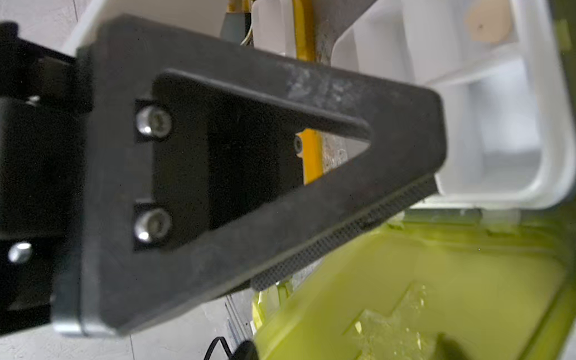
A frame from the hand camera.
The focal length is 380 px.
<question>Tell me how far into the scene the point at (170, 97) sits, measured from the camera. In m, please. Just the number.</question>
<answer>0.089</answer>
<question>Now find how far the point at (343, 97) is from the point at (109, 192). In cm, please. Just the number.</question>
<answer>5.1</answer>
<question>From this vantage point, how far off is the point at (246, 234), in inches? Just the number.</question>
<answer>3.2</answer>
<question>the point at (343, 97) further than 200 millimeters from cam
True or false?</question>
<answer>False.</answer>
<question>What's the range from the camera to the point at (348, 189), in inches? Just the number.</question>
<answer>3.0</answer>
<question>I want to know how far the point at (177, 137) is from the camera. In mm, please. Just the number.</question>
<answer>90</answer>
